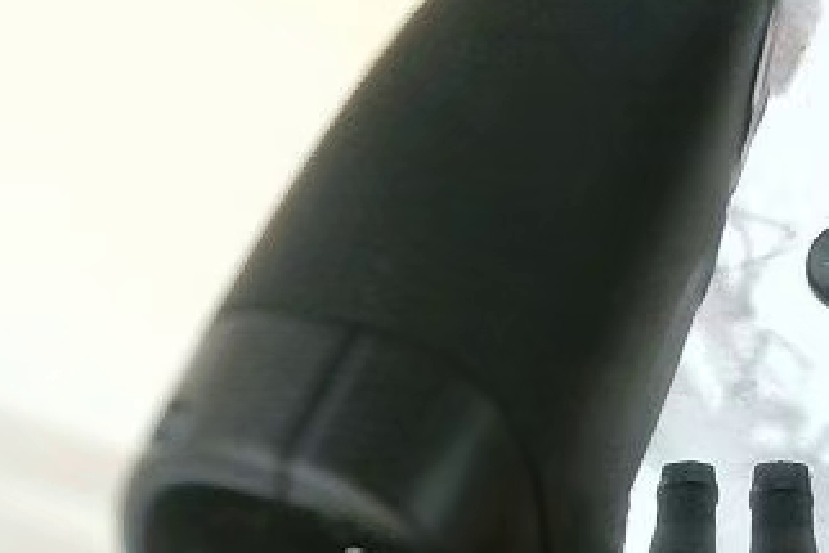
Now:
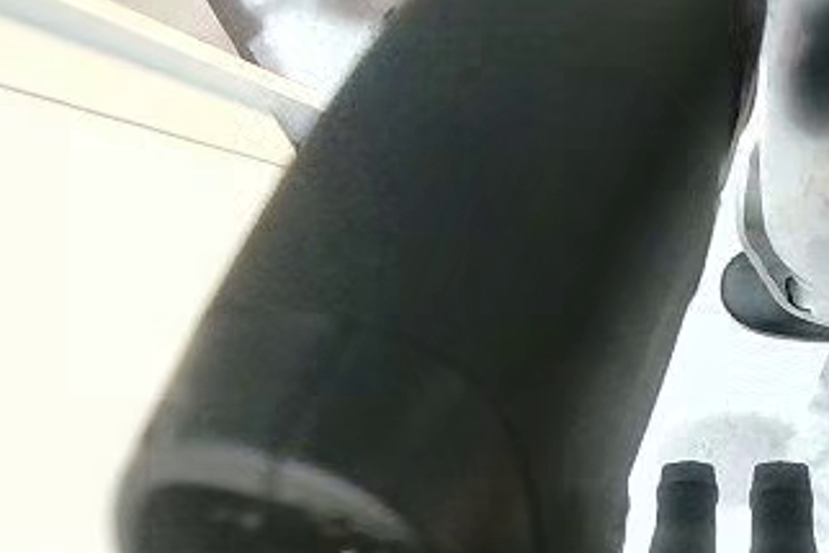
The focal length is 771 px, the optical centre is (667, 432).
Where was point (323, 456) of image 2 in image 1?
on the gripper
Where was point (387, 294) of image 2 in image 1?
on the gripper
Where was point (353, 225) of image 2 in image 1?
on the gripper
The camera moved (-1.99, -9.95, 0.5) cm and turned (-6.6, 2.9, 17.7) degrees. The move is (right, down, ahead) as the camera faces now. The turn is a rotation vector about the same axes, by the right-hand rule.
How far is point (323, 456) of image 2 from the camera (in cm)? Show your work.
Same point in image 1: it moves with the camera, so can't triangulate
Depth by eye ≈ 4.8 cm
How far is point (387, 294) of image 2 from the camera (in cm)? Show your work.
Same point in image 1: it moves with the camera, so can't triangulate
Depth by eye ≈ 5.3 cm
